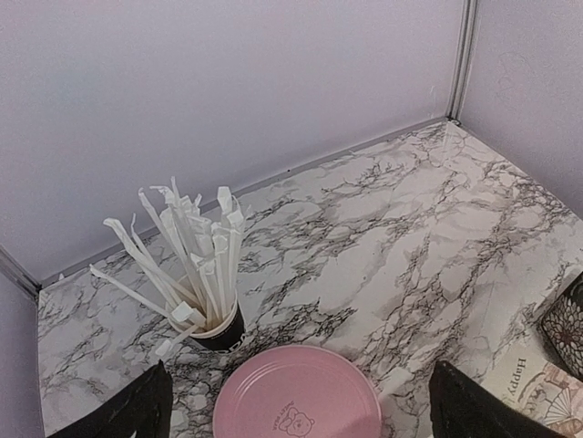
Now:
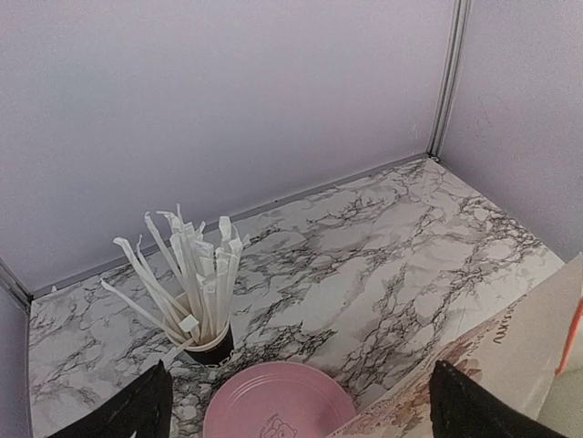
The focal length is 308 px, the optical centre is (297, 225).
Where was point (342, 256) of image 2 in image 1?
[361, 227]
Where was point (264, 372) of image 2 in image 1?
[278, 357]
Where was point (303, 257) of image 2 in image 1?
[319, 229]
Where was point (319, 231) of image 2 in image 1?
[335, 200]
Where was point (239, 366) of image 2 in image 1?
[251, 350]
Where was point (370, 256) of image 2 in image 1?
[391, 226]
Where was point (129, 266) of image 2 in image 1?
hidden
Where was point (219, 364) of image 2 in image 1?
[229, 349]
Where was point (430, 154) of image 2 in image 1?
[450, 117]
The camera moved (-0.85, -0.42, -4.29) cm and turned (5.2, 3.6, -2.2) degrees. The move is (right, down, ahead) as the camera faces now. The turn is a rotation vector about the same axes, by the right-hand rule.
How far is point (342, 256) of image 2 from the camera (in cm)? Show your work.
Same point in image 1: (361, 227)
Lens distortion: small
Without the rotation = (361, 227) rotated by (-5.2, -3.6, 2.2) degrees = (341, 257)
Disparity in x = 341 − 342 = -1 px, too small to triangulate
Depth ≈ 57.7 cm
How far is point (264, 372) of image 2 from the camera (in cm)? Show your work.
Same point in image 1: (278, 357)
Lens distortion: too large to triangulate
Depth ≈ 39.6 cm
